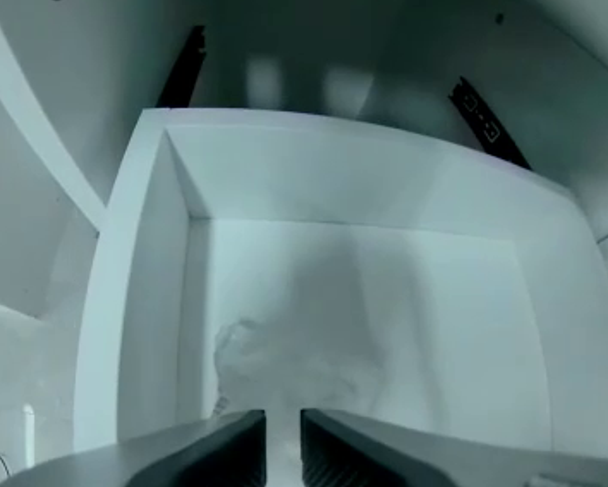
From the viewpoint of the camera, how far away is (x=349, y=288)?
0.609 ft

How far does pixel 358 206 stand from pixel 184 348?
159 mm

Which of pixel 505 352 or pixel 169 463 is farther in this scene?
pixel 505 352

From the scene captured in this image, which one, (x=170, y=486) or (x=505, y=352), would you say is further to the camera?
(x=505, y=352)

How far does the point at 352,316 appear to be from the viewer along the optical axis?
177 mm

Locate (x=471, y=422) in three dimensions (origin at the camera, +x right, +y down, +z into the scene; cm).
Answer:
(13.6, 13.5, 15.8)

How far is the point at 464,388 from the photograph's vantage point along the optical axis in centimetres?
16.9

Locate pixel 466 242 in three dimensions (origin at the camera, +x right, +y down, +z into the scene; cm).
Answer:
(15.2, -0.4, 22.7)

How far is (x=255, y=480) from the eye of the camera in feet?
0.27

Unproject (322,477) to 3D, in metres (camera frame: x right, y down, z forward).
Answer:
(0.010, 0.094, 0.080)

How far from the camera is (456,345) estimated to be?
0.18 metres

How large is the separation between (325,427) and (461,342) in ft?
0.52

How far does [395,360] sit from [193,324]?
0.14 m

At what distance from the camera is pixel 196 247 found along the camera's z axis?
0.18 meters

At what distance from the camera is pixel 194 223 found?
0.611 feet

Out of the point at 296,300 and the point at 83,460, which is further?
the point at 296,300

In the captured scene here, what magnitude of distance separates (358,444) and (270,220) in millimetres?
160

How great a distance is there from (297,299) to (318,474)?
10.9 cm

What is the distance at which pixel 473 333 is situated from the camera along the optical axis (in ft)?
0.62

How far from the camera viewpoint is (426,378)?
16.8cm

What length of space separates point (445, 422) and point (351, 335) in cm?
10.2
